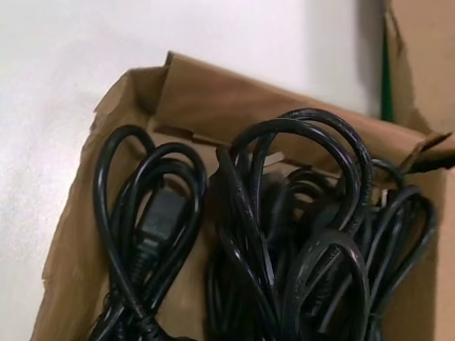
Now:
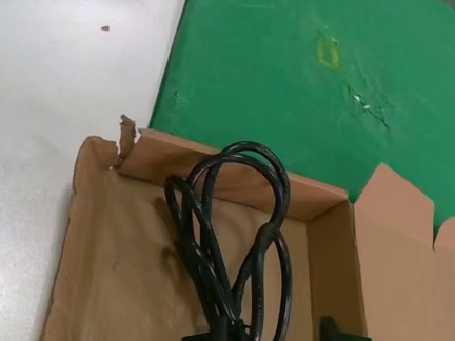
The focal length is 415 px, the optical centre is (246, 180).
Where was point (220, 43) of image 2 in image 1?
out of view
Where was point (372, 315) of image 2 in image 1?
out of view
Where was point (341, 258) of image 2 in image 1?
out of view
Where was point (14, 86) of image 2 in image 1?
out of view
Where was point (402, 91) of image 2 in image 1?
out of view
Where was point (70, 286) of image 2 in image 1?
out of view
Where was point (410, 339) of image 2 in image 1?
out of view
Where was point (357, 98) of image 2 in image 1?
out of view
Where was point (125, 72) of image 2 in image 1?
out of view
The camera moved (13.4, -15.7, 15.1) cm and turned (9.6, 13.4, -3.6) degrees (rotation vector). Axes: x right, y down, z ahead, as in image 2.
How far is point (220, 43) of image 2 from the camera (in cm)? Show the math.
In image 1: out of view, so can't triangulate
Estimated depth ≈ 39.9 cm
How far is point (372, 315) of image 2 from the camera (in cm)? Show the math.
In image 1: out of view, so can't triangulate
Estimated depth ≈ 30.5 cm
